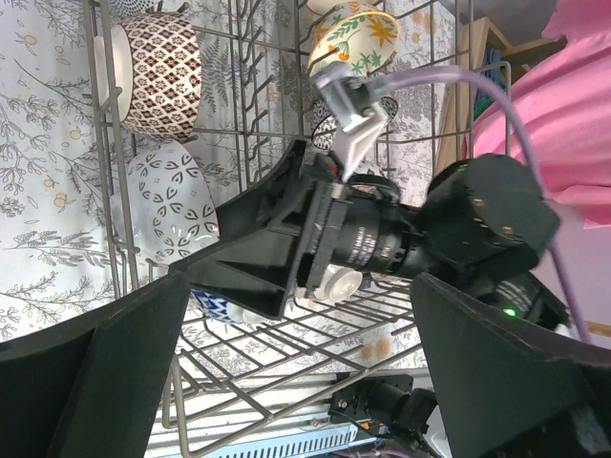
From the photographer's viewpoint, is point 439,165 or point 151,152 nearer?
point 151,152

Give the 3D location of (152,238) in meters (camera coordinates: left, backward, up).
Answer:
(0.118, -0.290, -0.003)

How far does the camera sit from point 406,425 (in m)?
0.549

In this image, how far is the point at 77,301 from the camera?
1.264ft

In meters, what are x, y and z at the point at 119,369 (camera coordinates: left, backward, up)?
(0.049, -0.099, -0.036)

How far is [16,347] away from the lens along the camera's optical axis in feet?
0.261

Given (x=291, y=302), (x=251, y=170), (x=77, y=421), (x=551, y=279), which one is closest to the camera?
(x=77, y=421)

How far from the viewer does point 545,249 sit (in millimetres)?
204

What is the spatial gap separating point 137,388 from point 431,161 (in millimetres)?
703

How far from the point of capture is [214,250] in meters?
0.236

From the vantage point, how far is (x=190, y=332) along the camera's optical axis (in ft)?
1.497

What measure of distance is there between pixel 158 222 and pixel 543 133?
667 millimetres

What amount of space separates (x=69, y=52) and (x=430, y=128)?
58.4cm

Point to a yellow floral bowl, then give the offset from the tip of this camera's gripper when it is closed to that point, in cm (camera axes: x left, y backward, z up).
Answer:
[353,33], offset (-6.9, -34.3, 28.4)

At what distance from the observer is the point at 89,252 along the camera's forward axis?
1.274ft

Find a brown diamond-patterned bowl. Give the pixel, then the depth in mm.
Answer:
(158, 61), 283 mm

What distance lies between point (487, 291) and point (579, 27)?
1.774 feet

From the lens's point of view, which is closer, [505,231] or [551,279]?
[505,231]

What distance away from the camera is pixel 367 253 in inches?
10.13
